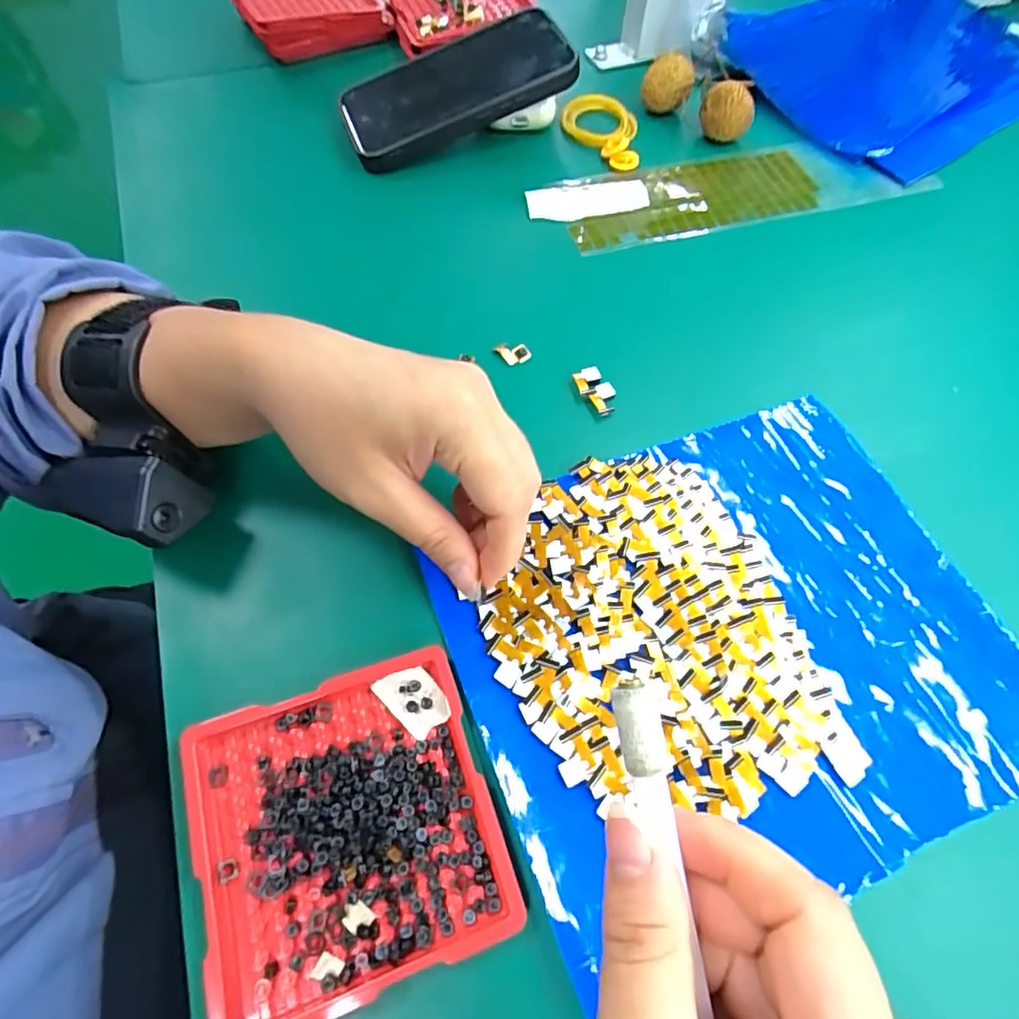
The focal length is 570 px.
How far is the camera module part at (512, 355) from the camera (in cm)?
31.6
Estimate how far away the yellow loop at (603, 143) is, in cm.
41.0
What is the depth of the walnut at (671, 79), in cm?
42.1
